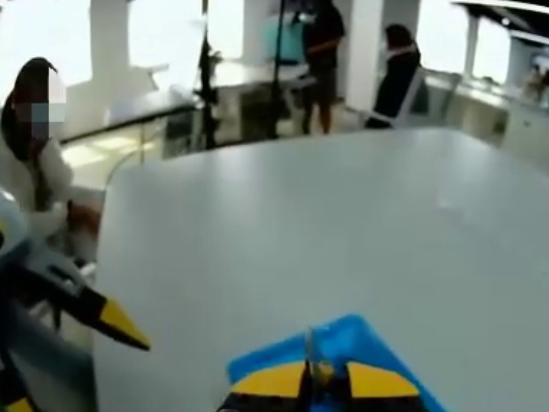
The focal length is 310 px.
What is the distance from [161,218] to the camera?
1.615 feet

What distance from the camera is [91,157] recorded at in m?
2.908

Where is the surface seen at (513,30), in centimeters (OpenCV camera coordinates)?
(393.0, -314.4, 339.5)

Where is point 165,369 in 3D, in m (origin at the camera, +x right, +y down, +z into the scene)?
(-0.113, 0.158, 0.258)

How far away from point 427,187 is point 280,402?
1.985 ft

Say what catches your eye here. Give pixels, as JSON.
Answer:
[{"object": "tweezers", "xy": [309, 371]}]

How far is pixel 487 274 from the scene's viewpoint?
348 mm

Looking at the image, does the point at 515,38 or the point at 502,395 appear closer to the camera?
the point at 502,395

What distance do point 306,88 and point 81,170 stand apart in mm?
2291

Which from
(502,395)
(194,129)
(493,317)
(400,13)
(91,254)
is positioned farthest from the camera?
(400,13)

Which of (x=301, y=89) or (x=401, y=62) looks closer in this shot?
(x=401, y=62)

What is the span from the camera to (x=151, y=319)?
31.3 cm

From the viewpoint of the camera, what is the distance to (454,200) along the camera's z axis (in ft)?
1.748

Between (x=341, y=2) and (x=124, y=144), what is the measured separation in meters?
3.316

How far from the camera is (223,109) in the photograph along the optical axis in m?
2.774

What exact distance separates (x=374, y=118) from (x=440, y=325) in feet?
5.254

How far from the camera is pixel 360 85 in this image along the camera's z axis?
3615 mm

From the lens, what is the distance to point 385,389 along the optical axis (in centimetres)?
7.7
